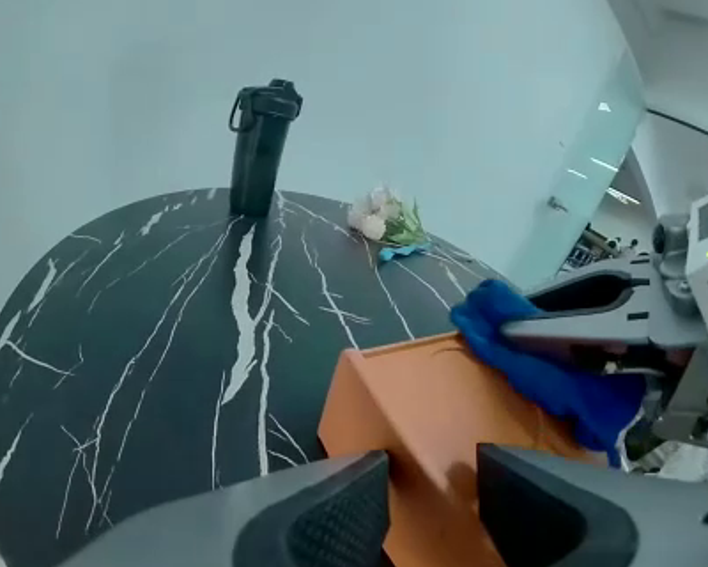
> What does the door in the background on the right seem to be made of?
It seems to be made of glass.
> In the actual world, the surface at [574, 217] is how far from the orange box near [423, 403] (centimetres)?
247
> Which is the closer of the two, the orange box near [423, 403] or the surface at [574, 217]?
orange box near [423, 403]
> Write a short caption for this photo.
Robot grippers working at a dark, white-veined table
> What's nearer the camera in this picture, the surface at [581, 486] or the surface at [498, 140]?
surface at [581, 486]
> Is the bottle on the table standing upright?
Yes, the bottle is standing upright.
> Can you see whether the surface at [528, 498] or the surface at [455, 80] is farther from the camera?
surface at [455, 80]
